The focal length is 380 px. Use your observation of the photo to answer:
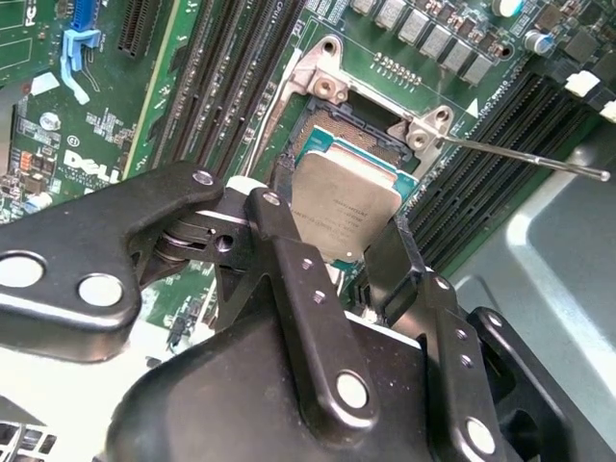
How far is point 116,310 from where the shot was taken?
57 millimetres

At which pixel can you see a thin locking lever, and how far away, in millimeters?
(526, 158), 121 millimeters

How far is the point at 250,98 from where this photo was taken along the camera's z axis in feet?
0.515

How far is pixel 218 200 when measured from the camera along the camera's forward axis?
10.5 centimetres

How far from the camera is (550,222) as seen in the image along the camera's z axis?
0.579ft

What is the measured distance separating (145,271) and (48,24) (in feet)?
0.300

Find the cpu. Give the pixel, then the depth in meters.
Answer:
(351, 196), 0.146 meters

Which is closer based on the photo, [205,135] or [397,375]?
[397,375]

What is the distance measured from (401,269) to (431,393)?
0.057 metres

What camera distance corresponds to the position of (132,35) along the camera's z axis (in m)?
0.138

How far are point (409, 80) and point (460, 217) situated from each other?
73mm

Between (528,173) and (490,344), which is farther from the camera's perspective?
(528,173)

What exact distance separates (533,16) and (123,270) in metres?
0.165

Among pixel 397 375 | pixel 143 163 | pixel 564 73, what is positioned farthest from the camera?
pixel 143 163

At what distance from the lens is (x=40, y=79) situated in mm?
155

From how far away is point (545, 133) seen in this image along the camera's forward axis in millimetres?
164

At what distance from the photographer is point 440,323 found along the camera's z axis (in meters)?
0.095

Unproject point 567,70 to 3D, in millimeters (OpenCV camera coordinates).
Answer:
(93, -56, 135)

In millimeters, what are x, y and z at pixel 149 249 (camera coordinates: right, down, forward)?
(-38, 5, 91)
